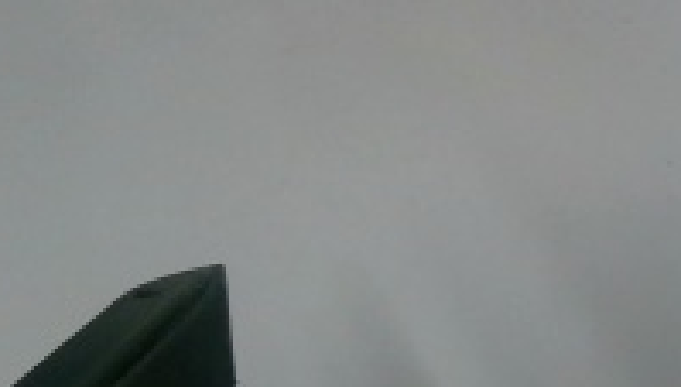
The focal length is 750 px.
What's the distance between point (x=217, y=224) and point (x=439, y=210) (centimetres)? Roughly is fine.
6 centimetres.
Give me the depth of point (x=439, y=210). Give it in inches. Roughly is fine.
7 inches.
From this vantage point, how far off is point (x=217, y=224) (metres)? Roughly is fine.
0.20 metres.
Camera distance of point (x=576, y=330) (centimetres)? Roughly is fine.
16 centimetres.
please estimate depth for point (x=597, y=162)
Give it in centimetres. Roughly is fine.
18 centimetres.
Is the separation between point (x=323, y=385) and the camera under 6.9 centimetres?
No.
